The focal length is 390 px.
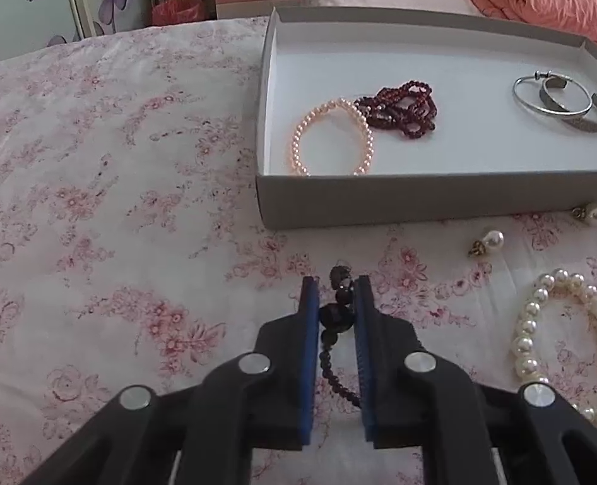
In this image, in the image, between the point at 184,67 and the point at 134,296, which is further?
the point at 184,67

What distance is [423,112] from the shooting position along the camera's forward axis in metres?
0.229

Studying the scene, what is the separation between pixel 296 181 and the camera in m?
0.158

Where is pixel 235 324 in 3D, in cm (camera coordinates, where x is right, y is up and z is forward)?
(-2.6, -3.4, 15.7)

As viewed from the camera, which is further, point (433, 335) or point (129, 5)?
point (129, 5)

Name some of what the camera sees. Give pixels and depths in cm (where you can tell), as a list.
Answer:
- white pearl bracelet [569, 343]
- dark bead bracelet [339, 318]
- pink pearl bracelet [331, 140]
- orange duvet [563, 3]: 79.1 cm
- dark red bead strand [402, 107]
- grey tray [465, 195]: 16.7 cm

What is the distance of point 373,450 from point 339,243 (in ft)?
0.308

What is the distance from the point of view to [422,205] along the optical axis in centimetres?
17.2

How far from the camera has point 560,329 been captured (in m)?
0.144

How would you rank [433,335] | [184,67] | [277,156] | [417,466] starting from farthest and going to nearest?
[184,67], [277,156], [433,335], [417,466]

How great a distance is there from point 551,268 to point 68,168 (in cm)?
28.8

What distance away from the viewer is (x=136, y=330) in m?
0.155

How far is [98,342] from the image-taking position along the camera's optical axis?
0.151m

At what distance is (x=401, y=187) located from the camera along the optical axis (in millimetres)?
161

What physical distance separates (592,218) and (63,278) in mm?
285

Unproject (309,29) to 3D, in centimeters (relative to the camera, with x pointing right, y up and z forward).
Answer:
(0.6, 17.6, 28.8)

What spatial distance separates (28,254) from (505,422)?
0.223 meters

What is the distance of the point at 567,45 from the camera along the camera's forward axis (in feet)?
0.935
